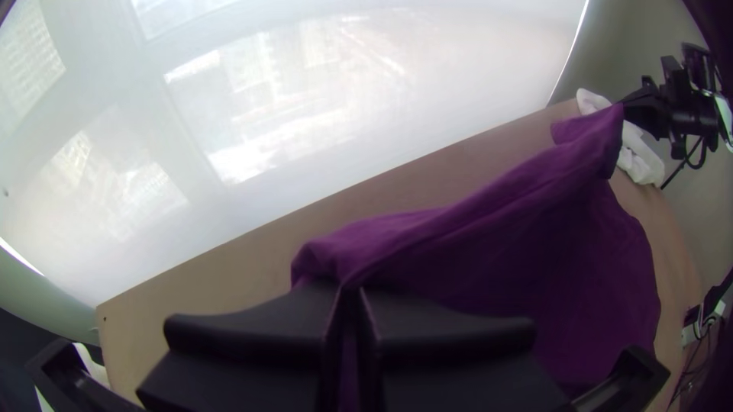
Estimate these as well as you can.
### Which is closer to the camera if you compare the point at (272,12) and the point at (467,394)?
The point at (467,394), it seems.

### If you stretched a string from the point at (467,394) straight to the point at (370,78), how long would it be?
Close to 55.1cm.

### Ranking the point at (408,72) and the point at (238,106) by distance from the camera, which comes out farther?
It would be the point at (408,72).

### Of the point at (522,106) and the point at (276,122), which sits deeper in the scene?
The point at (522,106) lies farther out.

